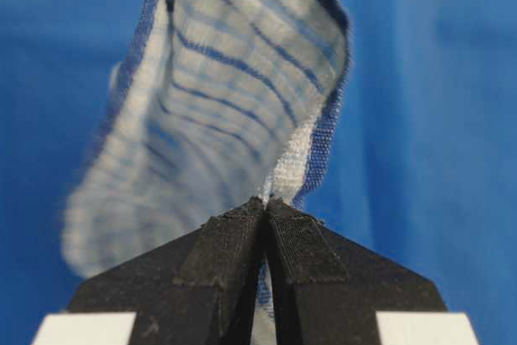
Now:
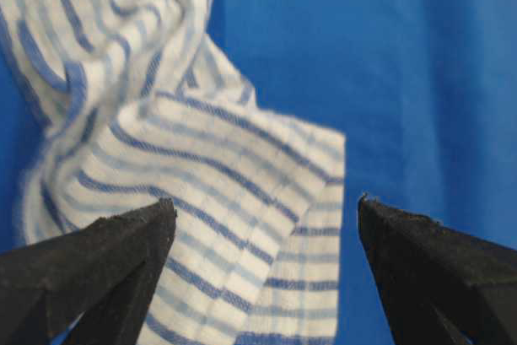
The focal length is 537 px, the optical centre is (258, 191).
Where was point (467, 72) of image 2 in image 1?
[399, 161]
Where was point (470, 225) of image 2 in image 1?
hidden
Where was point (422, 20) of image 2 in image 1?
[362, 117]
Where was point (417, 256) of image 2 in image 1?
on the gripper
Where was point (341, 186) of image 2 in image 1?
hidden
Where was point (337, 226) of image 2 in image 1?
hidden
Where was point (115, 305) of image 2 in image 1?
on the gripper
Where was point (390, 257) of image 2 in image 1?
on the gripper
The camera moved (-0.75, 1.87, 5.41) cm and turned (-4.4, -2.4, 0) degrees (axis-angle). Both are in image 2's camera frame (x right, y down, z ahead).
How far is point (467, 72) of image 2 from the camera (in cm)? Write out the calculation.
In image 1: (399, 161)
Lens distortion: small
With the camera's turn undone = (399, 161) rotated by (4.4, 2.4, 0) degrees = (424, 119)
Parallax in y = 119 - 72 = 47 px
Pixels from centre = 119 - 191 = -72 px
Depth = (focal length × move down - pixels from centre × move ahead) / parallax = (537 × 1.87 - (-72) × 5.41) / 47 = (1004.19 - (-389.52)) / 47 = 1393.71 / 47 = 29.7 cm
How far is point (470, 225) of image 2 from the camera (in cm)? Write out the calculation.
In image 1: hidden, so can't triangulate
Depth by eye ≈ 26.6 cm
